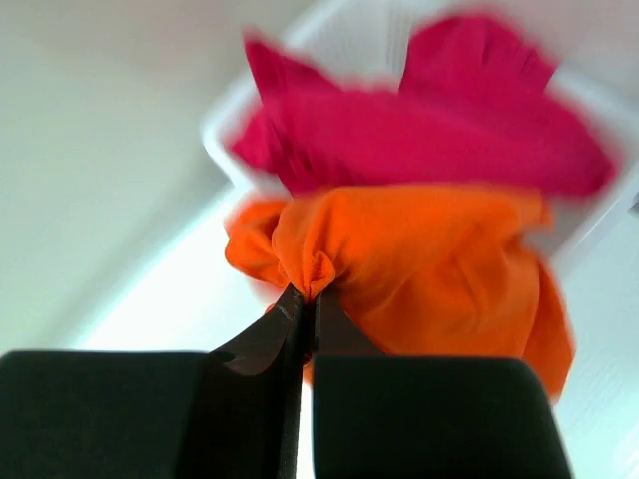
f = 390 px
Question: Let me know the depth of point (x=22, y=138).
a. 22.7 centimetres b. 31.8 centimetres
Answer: b. 31.8 centimetres

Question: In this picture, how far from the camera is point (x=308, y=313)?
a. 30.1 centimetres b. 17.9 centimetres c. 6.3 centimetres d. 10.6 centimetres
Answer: d. 10.6 centimetres

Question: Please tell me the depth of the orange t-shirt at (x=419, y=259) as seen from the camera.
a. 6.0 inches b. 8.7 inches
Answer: a. 6.0 inches

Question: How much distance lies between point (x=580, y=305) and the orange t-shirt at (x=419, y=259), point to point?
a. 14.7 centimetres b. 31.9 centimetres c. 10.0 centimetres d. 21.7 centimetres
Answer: b. 31.9 centimetres

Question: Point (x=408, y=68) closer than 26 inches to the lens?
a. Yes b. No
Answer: a. Yes

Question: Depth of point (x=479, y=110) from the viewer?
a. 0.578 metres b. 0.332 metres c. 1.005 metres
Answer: b. 0.332 metres

